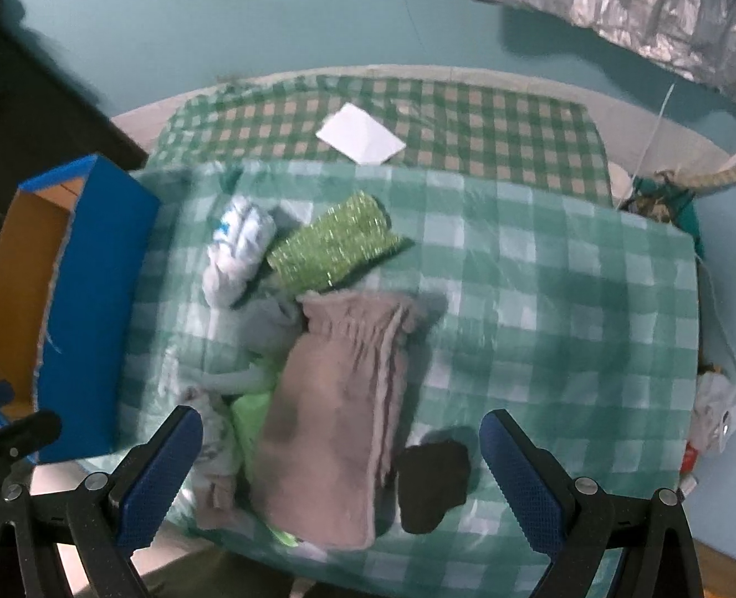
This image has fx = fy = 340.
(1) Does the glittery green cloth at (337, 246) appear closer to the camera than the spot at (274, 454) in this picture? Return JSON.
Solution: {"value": false}
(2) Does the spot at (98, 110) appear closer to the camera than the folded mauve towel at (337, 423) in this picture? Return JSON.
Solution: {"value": false}
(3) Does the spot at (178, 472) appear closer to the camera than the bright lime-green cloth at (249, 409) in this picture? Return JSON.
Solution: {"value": true}
